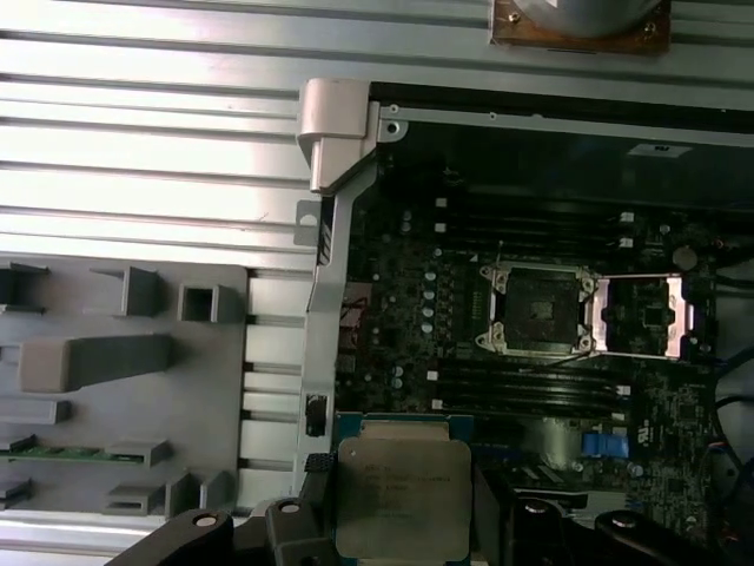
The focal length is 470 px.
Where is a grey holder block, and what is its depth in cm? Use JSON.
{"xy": [55, 364], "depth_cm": 24.9}
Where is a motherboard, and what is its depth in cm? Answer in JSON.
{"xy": [554, 321], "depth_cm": 37.3}
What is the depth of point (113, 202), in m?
0.407
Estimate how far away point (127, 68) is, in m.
0.417
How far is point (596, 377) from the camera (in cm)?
37.0
